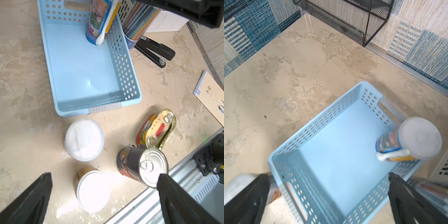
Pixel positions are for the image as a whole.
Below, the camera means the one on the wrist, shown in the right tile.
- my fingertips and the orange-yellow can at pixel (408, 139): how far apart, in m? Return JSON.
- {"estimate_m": 0.177}
